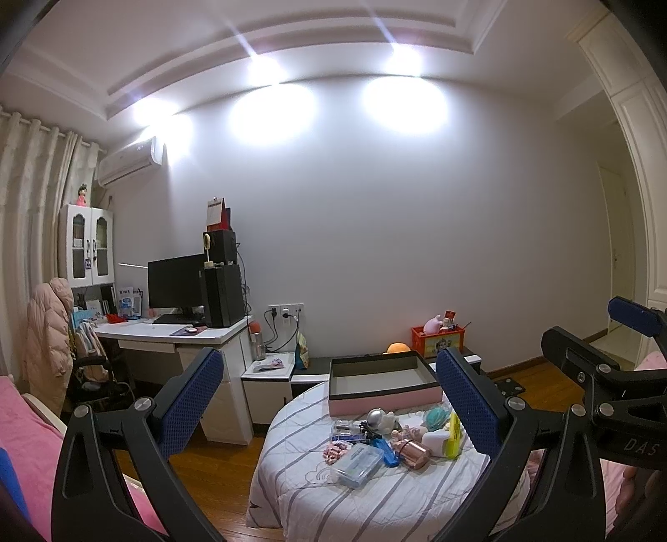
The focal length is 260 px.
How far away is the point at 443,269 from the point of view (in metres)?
1.659

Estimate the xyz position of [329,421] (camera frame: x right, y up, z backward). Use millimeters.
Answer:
(6, -336, -517)

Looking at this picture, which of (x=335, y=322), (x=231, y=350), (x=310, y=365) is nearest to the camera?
(x=231, y=350)

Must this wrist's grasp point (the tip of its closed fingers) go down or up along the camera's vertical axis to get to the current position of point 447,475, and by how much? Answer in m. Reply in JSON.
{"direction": "down", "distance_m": 0.296}

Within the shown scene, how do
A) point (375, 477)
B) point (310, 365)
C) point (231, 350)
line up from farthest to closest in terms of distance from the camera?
point (310, 365), point (231, 350), point (375, 477)

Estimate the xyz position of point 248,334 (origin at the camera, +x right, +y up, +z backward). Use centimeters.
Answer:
(-51.3, -39.2, -158.6)

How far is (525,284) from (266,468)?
84.57 inches

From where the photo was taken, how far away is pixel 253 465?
1.076 metres

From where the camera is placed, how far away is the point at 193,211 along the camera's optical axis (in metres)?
1.721

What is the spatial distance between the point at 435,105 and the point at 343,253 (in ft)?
4.730

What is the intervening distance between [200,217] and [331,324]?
1.235 metres

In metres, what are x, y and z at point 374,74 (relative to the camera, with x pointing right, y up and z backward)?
(0.385, 1.638, -1.605)

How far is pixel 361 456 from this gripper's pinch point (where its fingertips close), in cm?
35.7

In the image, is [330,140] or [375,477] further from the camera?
[330,140]

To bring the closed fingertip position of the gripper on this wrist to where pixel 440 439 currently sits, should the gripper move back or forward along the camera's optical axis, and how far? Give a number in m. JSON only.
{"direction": "forward", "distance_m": 0.221}

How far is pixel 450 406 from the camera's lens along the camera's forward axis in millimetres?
498

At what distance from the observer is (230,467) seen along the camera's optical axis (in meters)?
1.032

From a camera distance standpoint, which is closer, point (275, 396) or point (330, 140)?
point (275, 396)

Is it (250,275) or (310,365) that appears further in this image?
(250,275)

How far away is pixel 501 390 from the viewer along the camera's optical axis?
142.9 centimetres

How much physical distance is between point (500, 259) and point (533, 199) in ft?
2.242

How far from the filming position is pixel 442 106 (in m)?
1.596

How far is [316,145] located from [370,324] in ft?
4.288

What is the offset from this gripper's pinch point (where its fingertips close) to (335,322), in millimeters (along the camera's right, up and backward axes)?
(56, -289, -1575)

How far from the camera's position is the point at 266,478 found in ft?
1.152

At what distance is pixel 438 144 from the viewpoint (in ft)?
5.306

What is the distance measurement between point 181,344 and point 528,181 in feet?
9.221
